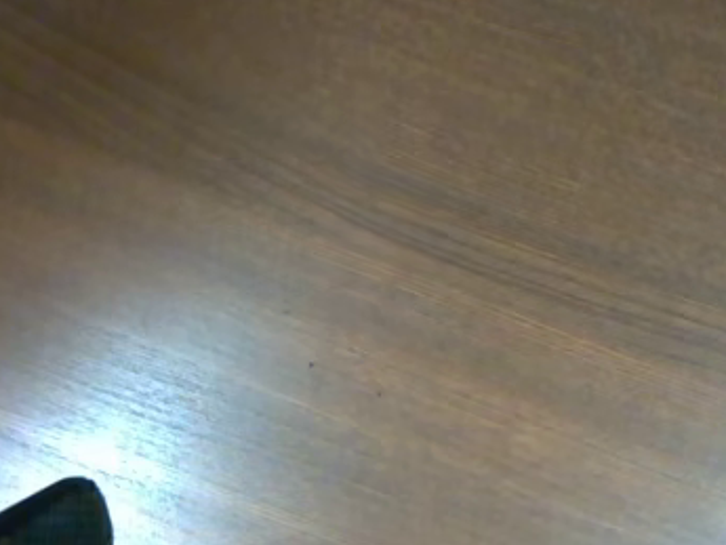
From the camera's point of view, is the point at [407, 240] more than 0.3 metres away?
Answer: yes
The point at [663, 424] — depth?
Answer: 0.339 metres
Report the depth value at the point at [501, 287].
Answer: 0.350 metres
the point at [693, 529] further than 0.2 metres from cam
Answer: yes
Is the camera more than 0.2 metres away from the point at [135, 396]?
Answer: yes
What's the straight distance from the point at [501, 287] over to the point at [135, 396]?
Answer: 0.230 metres
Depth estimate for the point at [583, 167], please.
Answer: 0.327 metres
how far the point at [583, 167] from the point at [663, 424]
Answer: 0.140 metres
